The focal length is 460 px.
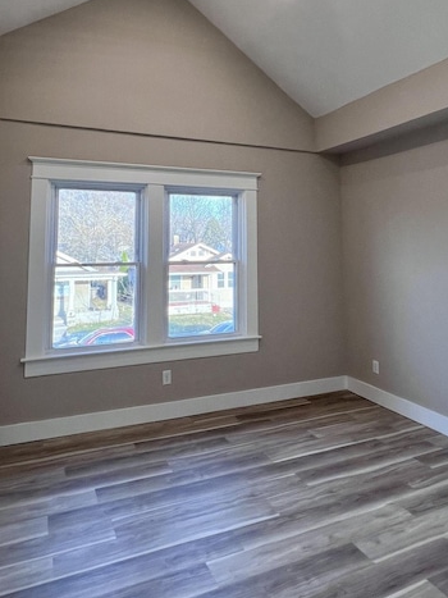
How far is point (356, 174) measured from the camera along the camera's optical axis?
14.8ft

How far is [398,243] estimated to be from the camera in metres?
4.11

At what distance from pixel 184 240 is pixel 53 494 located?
2.14 metres

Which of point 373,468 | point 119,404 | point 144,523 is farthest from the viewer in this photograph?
point 119,404

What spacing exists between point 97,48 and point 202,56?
971 mm

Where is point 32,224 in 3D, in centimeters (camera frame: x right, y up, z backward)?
(-152, 62, -360)

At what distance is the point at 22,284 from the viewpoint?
3.64m

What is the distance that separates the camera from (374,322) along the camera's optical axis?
4.52 meters

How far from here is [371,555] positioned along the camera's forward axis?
8.17 feet

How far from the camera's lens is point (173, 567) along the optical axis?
8.05 ft

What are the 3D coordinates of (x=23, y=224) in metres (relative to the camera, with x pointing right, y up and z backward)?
(-1.58, 0.62, -3.59)

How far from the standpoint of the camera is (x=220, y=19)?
3851 mm

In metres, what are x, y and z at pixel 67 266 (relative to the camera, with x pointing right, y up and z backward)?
(-1.29, 0.30, -3.83)

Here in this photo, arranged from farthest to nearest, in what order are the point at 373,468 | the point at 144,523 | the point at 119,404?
1. the point at 119,404
2. the point at 373,468
3. the point at 144,523

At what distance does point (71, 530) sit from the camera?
2737 millimetres

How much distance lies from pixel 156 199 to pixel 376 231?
2.13 m

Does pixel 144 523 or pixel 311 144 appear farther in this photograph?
pixel 311 144

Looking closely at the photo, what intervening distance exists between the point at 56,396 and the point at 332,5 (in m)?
3.71

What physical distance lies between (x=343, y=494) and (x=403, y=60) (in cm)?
303

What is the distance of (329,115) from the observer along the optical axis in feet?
14.0

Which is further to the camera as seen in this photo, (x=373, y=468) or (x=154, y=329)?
(x=154, y=329)

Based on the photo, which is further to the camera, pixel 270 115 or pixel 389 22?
pixel 270 115

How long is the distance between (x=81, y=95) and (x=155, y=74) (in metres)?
0.69
